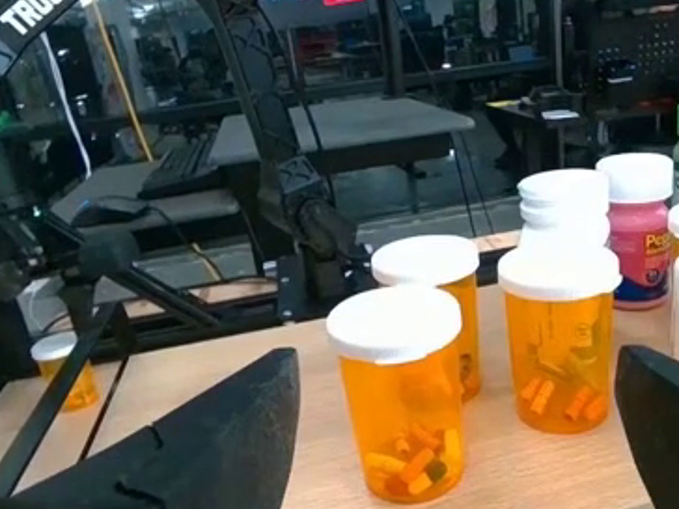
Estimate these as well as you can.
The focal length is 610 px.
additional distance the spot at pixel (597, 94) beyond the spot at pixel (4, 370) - 60 inches.
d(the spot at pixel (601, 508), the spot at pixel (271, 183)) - 20 inches.
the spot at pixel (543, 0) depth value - 131 inches.
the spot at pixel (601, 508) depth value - 7 inches.
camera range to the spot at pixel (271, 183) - 26 inches.
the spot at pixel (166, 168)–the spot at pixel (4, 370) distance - 26 inches.
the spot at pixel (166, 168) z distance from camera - 50 inches.
